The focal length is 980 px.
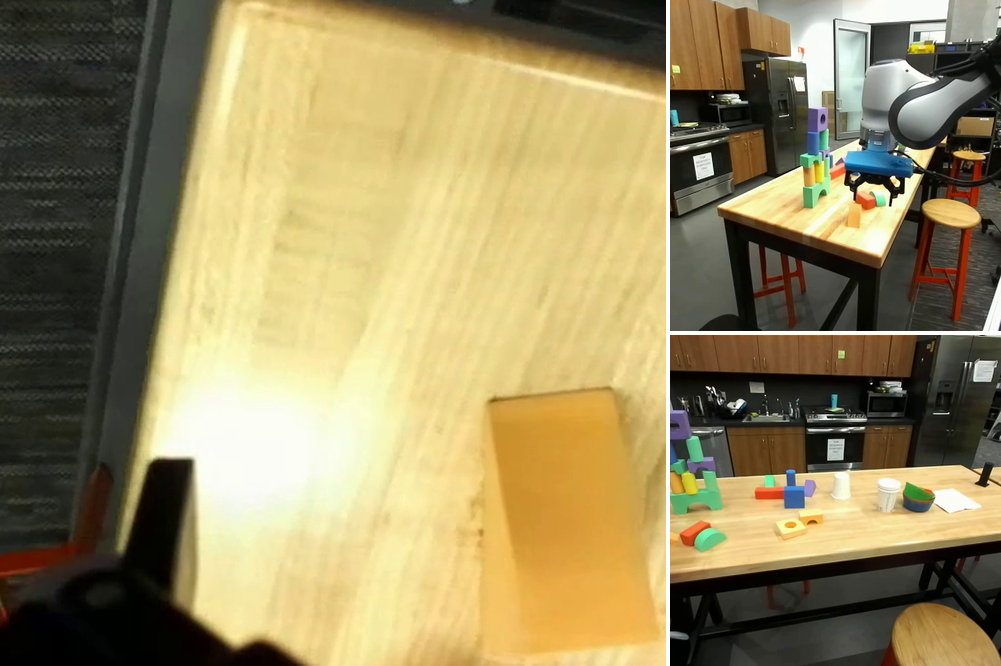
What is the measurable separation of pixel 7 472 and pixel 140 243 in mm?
434

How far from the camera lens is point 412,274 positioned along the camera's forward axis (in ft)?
0.889

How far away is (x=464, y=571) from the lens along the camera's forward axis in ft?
1.054

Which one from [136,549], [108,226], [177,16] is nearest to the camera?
[136,549]

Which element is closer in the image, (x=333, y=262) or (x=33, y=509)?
(x=333, y=262)

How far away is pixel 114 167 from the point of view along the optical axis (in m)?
1.248

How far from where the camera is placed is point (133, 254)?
1304mm

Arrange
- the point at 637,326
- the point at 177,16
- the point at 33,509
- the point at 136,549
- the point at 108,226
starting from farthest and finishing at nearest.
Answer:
1. the point at 33,509
2. the point at 108,226
3. the point at 177,16
4. the point at 637,326
5. the point at 136,549

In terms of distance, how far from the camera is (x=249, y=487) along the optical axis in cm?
29.8

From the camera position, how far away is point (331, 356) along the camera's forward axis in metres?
0.280

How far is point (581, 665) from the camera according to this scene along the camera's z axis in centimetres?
34.7

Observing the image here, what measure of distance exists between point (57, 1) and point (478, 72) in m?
1.018

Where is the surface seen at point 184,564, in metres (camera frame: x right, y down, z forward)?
(-0.020, 0.032, 0.131)

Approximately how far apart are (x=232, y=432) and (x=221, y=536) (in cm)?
3.9

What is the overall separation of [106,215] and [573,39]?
1.085 meters

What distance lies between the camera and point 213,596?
0.317 meters

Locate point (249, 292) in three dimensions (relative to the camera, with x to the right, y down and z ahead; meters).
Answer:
(-0.023, -0.011, 0.269)

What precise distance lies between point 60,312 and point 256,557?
108.7 cm

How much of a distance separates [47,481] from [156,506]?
4.648 ft

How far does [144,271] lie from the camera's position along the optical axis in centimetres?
132.2

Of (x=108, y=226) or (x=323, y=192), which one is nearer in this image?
(x=323, y=192)

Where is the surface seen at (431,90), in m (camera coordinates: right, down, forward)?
(0.024, -0.061, 0.249)

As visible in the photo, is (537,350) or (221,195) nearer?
(221,195)
